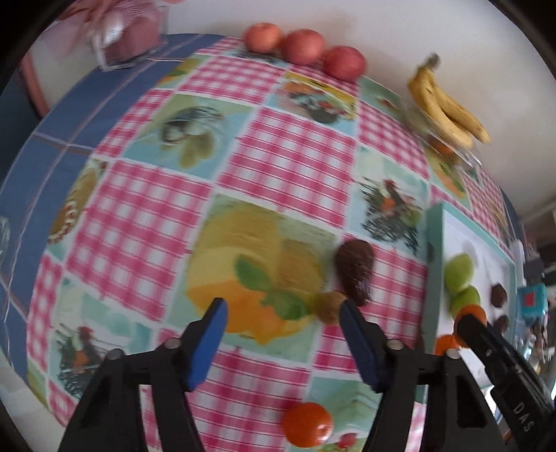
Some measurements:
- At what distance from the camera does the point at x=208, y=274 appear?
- 15.2 centimetres
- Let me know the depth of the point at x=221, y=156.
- 18.3 centimetres
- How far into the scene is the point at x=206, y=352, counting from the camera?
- 7.6 centimetres
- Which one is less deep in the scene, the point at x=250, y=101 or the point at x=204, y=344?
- the point at x=204, y=344
